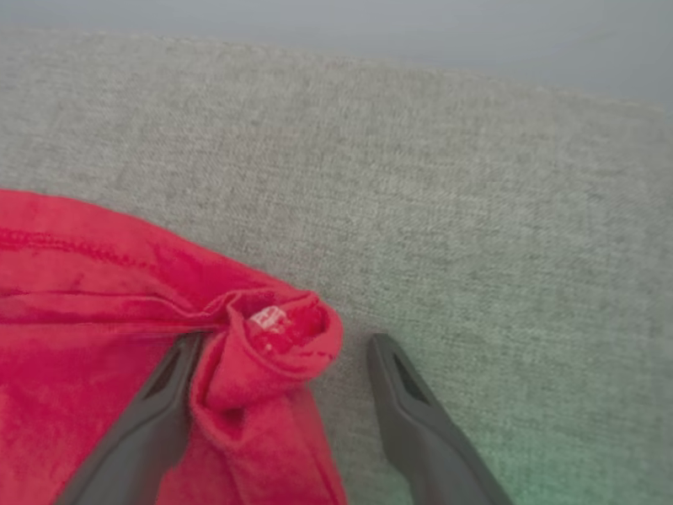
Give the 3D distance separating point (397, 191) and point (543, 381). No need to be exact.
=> approx. 0.06 meters
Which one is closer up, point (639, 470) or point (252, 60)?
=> point (639, 470)
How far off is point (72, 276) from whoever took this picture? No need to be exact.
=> approx. 0.10 meters
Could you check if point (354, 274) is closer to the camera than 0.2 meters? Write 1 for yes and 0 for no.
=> 1
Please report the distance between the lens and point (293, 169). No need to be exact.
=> approx. 0.12 meters
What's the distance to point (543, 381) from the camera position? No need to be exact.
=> approx. 0.10 meters
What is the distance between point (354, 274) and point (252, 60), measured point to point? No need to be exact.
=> approx. 0.08 meters
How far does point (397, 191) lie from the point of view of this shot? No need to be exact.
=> approx. 0.11 meters
